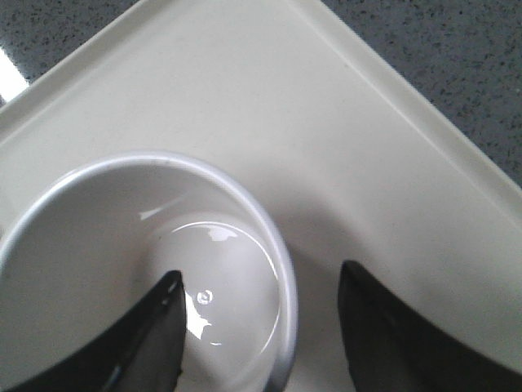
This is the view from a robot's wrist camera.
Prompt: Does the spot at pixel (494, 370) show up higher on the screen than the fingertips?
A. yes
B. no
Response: B. no

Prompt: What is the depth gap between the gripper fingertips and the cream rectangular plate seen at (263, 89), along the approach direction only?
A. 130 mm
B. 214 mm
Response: A. 130 mm

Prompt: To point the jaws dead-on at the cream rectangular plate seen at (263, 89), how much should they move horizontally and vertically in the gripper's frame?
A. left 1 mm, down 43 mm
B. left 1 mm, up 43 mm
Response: B. left 1 mm, up 43 mm

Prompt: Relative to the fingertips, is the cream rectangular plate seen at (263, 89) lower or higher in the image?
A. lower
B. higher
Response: B. higher

